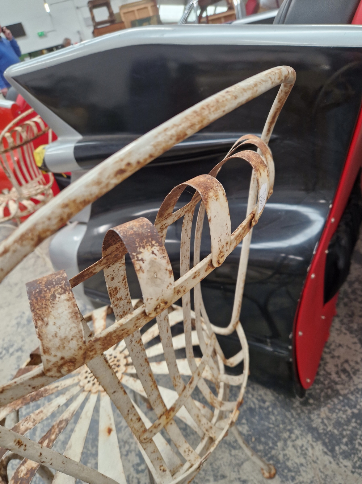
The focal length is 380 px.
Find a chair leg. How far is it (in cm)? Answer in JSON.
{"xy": [255, 456], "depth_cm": 72.4}
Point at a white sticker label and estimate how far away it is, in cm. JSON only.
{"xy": [262, 197], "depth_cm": 39.2}
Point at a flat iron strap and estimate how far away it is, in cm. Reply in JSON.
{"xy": [57, 324], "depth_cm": 27.5}
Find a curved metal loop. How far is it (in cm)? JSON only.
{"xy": [145, 261], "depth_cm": 28.9}
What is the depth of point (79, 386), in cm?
65.0
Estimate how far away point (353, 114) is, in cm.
61.3
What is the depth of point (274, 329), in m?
0.726
